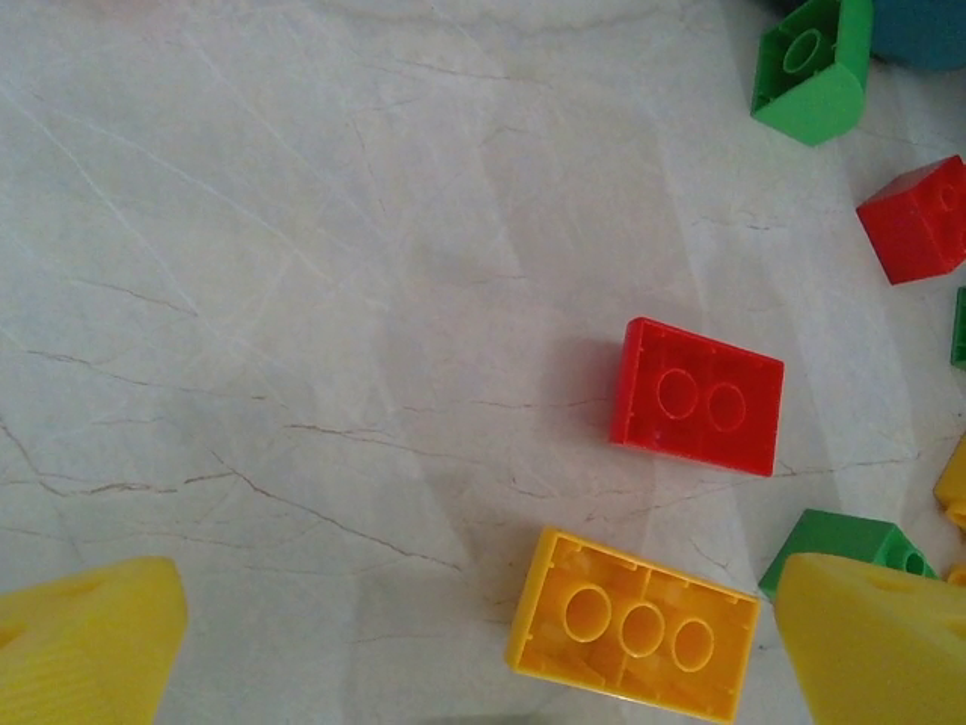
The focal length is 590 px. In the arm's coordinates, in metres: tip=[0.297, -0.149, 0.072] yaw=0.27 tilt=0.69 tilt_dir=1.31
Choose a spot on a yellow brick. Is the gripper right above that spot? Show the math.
Yellow brick: pixel (634, 627)
Going straight down, the gripper lands at: (391, 538)
Error right in the picture ≈ 0.056 m
Error up in the picture ≈ -0.022 m
Picture right, in the arm's axes = (cos(yaw), sin(yaw)) = (cos(0.27), sin(0.27)) = (0.964, 0.267)
Picture up, in the arm's axes = (-sin(yaw), cos(yaw)) = (-0.267, 0.964)
Move = error right · picture right + error up · picture up = 0.056 · (0.964, 0.267) + (-0.022) · (-0.267, 0.964) = (0.060, -0.006) m
Target = tip + move = (0.297, -0.149) + (0.060, -0.006) = (0.357, -0.155) m
Distance to move = √(0.060² + (-0.006)²) = 0.060 m
Lined up (within 0.02 m)? 0.060 ≥ 0.02, so no
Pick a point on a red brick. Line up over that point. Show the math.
Red brick: pixel (699, 396)
Going straight down, the gripper lands at: (391, 538)
Error right in the picture ≈ 0.075 m
Error up in the picture ≈ 0.034 m
Picture right, in the arm's axes = (cos(yaw), sin(yaw)) = (cos(0.27), sin(0.27)) = (0.964, 0.267)
Picture up, in the arm's axes = (-sin(yaw), cos(yaw)) = (-0.267, 0.964)
Move = error right · picture right + error up · picture up = 0.075 · (0.964, 0.267) + 0.034 · (-0.267, 0.964) = (0.063, 0.053) m
Target = tip + move = (0.297, -0.149) + (0.063, 0.053) = (0.360, -0.096) m
Distance to move = √(0.063² + 0.053²) = 0.082 m
Lined up to begin with (within 0.02 m)? 0.082 ≥ 0.02, so no
